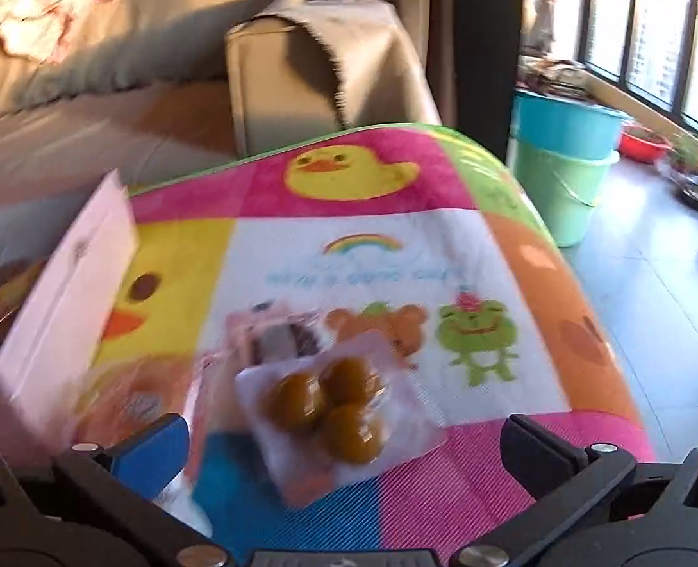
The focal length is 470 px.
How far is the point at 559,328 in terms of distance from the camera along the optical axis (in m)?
0.26

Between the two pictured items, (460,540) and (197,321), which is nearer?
(460,540)

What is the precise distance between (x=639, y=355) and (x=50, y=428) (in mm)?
1213

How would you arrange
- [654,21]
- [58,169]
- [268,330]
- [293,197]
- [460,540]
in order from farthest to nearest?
[654,21], [58,169], [293,197], [268,330], [460,540]

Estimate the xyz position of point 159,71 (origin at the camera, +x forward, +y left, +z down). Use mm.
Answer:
(1139, 515, -585)

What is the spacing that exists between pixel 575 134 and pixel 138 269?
1.19 metres

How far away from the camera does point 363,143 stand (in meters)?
0.49

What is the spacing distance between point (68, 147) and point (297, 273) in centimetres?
74.6

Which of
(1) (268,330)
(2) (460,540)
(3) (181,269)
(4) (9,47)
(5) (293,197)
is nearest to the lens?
(2) (460,540)

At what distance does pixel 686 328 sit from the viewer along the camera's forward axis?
110.0cm

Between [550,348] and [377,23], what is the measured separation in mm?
540

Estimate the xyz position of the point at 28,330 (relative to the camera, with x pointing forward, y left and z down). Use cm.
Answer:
(18.5, 14.9, 2.0)

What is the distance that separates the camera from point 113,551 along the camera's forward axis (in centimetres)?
5.1

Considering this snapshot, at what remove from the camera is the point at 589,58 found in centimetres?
311.4

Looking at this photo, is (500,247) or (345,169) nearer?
(500,247)

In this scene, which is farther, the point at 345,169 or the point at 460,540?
the point at 345,169

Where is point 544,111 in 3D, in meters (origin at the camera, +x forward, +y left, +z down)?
(1.148, -0.524, -0.465)

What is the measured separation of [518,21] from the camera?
1.02 metres

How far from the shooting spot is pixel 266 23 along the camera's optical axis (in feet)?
2.00

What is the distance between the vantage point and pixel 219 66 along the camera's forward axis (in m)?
1.14

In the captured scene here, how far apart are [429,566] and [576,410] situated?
0.614 ft

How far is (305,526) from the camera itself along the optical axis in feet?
0.56

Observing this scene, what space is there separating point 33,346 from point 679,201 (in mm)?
2304
